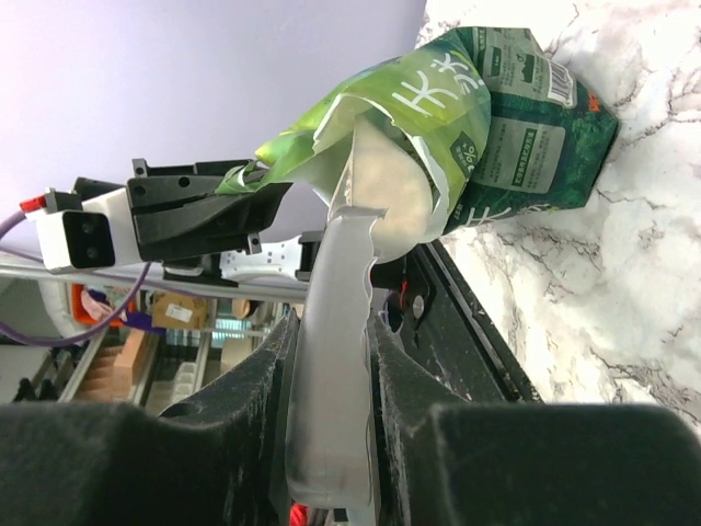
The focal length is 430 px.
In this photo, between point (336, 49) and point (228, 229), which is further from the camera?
point (336, 49)

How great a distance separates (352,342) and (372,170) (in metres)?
0.10

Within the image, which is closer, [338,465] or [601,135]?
[338,465]

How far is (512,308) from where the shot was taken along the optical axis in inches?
14.60

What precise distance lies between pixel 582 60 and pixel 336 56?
487 mm

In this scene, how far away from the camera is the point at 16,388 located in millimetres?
2272

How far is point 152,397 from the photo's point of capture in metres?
2.52

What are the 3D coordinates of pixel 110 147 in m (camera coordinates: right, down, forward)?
(-0.424, -0.205, 0.743)

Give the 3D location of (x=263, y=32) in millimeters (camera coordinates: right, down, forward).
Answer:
(-144, -373, 683)

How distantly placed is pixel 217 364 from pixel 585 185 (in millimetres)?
2737

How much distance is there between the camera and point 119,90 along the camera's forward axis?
0.70 m

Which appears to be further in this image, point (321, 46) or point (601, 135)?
point (321, 46)

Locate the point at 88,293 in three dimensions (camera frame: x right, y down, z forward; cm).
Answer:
(-145.2, 15.2, 233.3)

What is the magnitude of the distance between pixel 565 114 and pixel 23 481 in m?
0.31

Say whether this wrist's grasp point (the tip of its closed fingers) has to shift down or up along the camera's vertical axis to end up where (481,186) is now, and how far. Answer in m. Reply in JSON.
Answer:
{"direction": "up", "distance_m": 0.073}

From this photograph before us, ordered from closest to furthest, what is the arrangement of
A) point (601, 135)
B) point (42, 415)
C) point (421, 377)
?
point (42, 415) → point (421, 377) → point (601, 135)

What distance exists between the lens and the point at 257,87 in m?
0.72

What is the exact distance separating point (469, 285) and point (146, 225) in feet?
1.01

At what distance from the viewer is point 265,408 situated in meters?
0.08

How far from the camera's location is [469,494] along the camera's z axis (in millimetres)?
32

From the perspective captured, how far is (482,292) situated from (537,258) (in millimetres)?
84

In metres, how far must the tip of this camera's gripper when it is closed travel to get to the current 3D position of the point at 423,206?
0.08

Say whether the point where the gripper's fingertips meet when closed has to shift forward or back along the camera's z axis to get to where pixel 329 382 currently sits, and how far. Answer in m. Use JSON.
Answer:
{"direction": "back", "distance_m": 0.035}

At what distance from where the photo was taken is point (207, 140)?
2.497ft

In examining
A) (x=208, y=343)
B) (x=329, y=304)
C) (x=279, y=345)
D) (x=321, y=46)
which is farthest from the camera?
(x=208, y=343)

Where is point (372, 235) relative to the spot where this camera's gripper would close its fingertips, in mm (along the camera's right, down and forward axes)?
(14, -32, 29)

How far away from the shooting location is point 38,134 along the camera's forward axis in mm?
717
